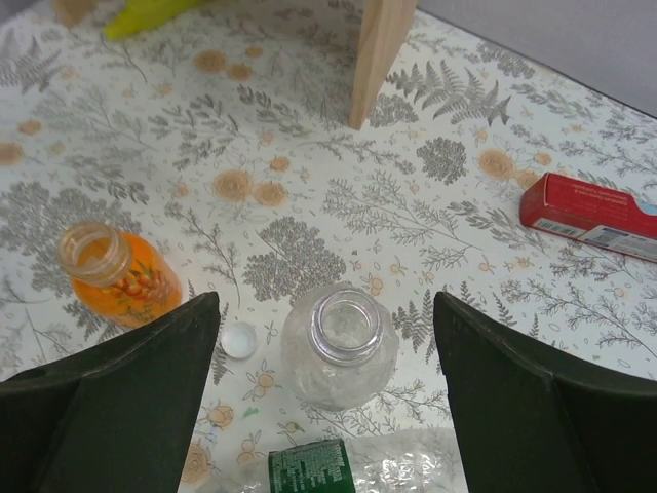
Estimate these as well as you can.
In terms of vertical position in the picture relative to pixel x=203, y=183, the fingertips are further down.
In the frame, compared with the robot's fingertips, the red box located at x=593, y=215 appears higher.
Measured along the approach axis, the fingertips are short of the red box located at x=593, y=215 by 0.183 m.
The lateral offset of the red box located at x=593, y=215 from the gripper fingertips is 0.245 m right.
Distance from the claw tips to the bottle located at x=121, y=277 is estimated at 0.188 m.
